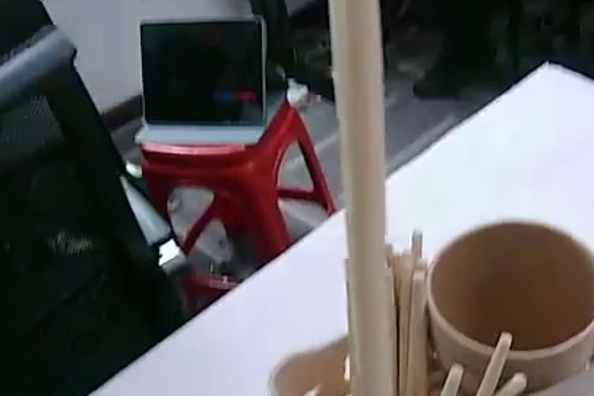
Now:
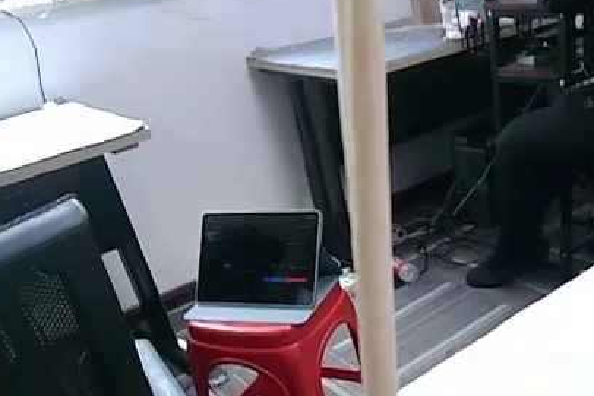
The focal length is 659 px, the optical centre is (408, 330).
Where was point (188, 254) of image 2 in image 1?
[125, 67]
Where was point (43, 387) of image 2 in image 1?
[42, 214]
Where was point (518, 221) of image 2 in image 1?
[466, 24]
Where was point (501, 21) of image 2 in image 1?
out of view
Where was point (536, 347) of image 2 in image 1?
[470, 162]
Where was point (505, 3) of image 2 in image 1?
out of view
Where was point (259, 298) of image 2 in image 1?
[208, 119]
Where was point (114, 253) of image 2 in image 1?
hidden
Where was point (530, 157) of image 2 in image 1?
out of view
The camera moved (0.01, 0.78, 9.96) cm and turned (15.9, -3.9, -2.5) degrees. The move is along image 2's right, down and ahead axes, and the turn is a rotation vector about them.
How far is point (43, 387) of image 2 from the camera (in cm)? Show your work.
Match in image 1: (42, 214)
Lens distortion: small
Corrected for the turn = (42, 214) rotated by (-15.9, 3.9, 2.5) degrees = (104, 385)
Parallax in x = 104 − 43 = 61 px
Pixels from centre = 104 − 408 = -304 px
Depth = (focal length × move right − pixels from centre × move ahead) ÷ parallax = (659 × 0.01 − (-304) × 9.96) ÷ 61 = (6.59 − (-3027.84)) ÷ 61 = 3034.43 ÷ 61 = 49.7 cm
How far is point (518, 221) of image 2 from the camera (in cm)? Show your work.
Match in image 1: (466, 24)
Lens distortion: small
Corrected for the turn = (466, 24) rotated by (-15.9, 3.9, 2.5) degrees = (514, 227)
Parallax in y = 227 − 221 = 6 px, too small to triangulate
Depth ≈ 194.7 cm
